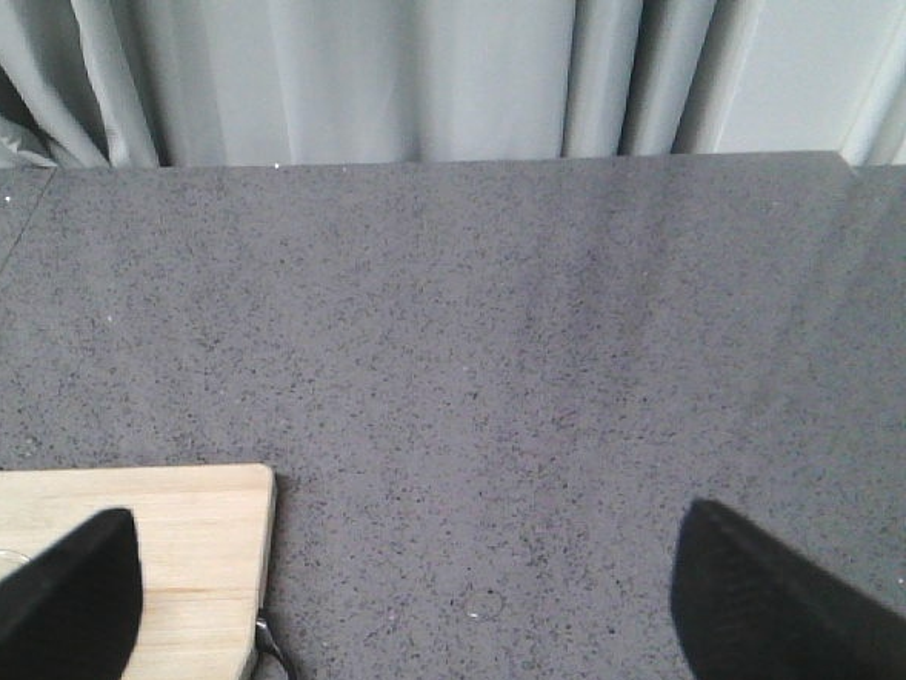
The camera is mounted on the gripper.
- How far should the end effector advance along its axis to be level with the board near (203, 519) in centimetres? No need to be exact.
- Looks like 23 centimetres.
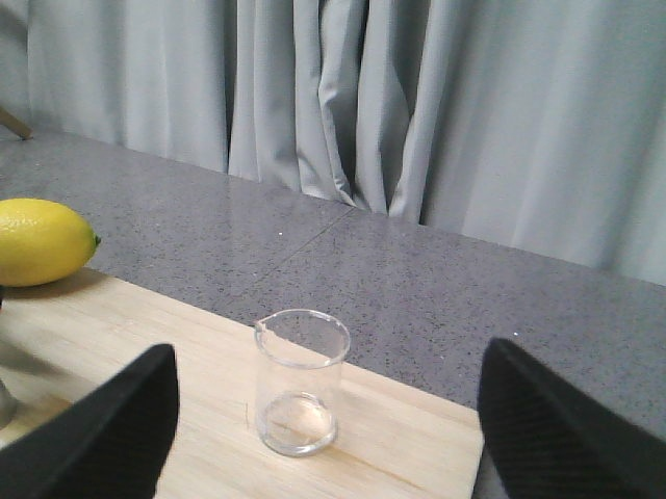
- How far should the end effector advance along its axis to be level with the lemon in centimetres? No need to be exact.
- Looks like 24 centimetres.
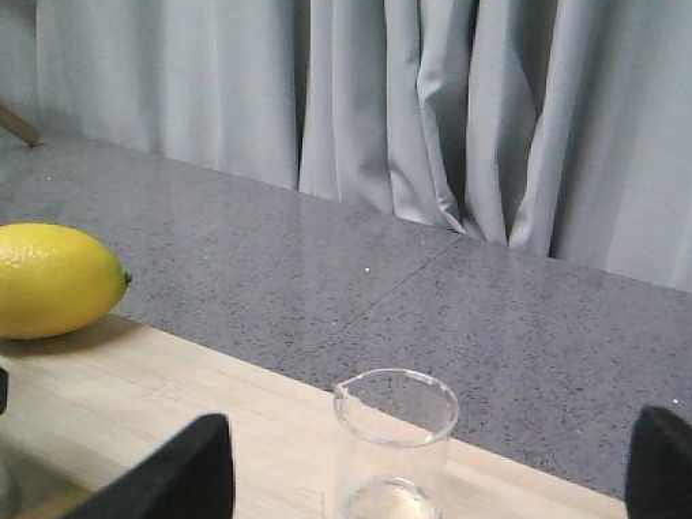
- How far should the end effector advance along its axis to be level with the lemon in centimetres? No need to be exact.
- Looks like 24 centimetres.
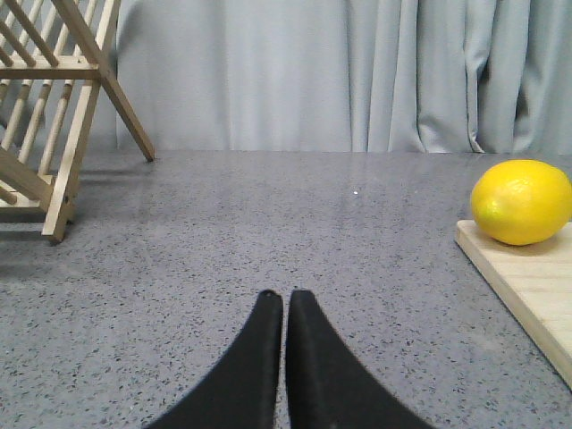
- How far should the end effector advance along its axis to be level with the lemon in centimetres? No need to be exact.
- Looks like 20 centimetres.
